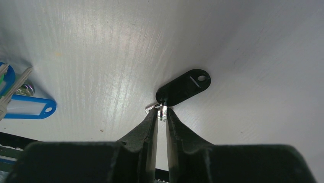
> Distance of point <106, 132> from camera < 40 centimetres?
Yes.
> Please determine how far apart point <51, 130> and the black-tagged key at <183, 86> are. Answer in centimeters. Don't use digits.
Eighteen centimetres.
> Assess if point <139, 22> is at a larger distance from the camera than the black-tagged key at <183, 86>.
No.
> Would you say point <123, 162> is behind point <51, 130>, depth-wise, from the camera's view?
No.
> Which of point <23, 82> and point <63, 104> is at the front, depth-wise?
Point <23, 82>.
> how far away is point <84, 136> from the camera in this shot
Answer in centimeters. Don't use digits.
Twenty centimetres.
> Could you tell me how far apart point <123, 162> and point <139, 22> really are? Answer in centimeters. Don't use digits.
Nine centimetres.
